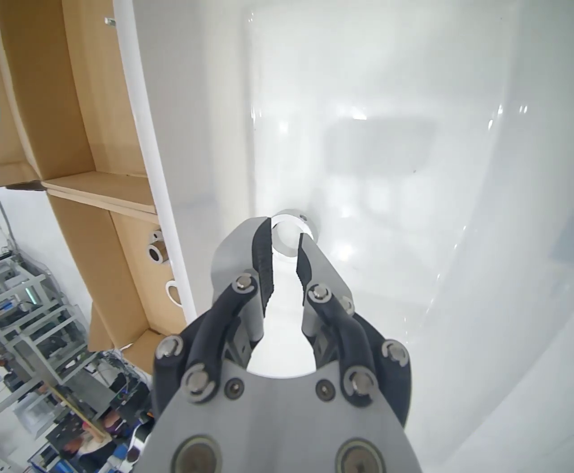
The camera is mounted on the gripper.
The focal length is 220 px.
From where this photo was taken, how far away is the spot at column 404, row 376? 6.4 cm.
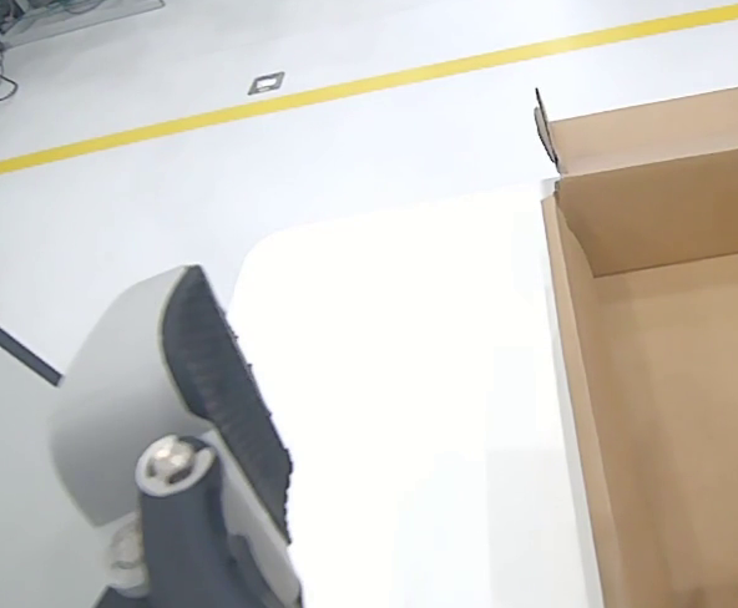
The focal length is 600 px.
From where this photo was taken, how far away is the spot at column 0, row 445? 55.2 cm.
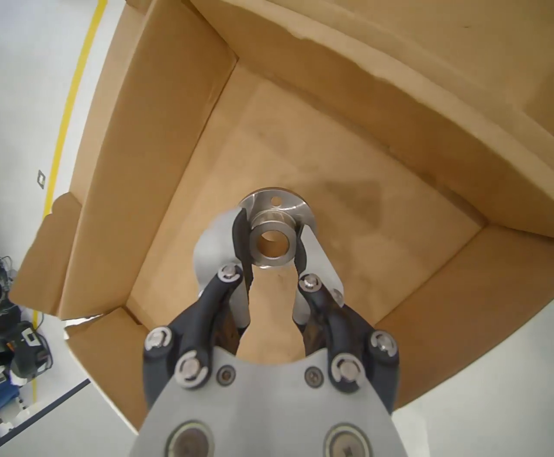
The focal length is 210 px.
From where this photo was taken, how far away is the spot at column 144, row 311? 24.5 cm.
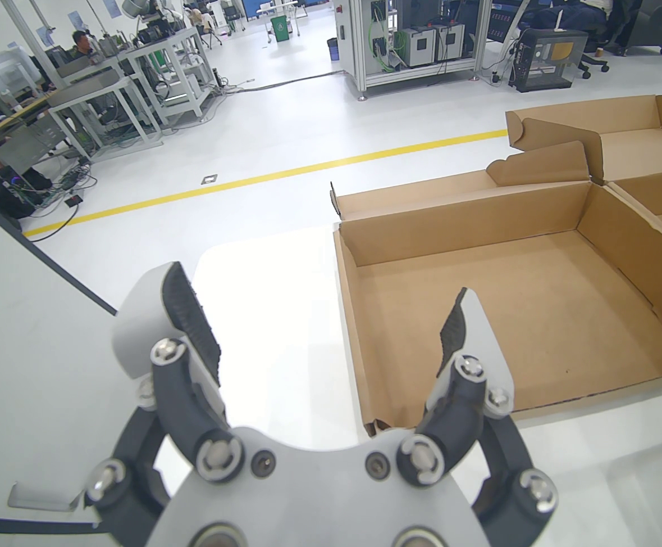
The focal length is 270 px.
From where this photo was taken, how far away is the spot at column 173, row 80? 300.2 cm.
